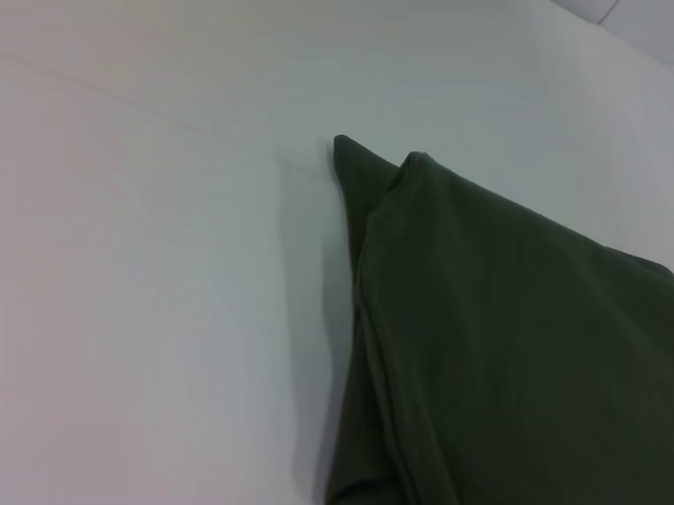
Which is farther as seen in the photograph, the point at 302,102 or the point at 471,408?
the point at 302,102

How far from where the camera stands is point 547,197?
1.377 ft

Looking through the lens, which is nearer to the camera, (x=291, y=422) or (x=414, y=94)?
(x=291, y=422)

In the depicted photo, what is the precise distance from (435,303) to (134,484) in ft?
0.491

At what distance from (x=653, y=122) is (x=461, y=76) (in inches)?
11.12

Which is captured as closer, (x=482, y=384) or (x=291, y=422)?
(x=291, y=422)

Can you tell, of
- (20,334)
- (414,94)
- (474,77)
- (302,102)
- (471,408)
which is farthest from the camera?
(474,77)

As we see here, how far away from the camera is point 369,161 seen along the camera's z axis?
337 mm

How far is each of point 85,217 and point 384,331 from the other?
0.118 meters

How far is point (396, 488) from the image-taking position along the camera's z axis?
212 millimetres

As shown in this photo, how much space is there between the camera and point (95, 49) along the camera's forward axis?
0.976 feet

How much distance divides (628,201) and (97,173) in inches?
15.28

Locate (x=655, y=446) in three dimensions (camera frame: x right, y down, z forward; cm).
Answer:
(14.0, 8.2, 27.8)

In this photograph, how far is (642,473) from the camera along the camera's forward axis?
0.864ft

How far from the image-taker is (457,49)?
53.3 centimetres

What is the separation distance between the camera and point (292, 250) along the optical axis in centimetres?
26.7

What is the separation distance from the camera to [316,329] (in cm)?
24.3

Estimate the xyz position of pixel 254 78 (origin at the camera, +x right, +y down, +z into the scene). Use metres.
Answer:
(-0.041, -0.096, 0.348)

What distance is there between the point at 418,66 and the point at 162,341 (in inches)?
13.00

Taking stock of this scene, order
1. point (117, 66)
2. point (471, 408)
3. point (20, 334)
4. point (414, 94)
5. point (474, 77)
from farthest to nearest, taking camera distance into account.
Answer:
point (474, 77) > point (414, 94) > point (117, 66) > point (471, 408) > point (20, 334)

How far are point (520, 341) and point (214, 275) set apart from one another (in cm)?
14.0

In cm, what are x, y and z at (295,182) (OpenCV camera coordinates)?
(-1.6, -3.5, 30.2)

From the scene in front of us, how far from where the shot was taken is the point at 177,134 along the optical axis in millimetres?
284
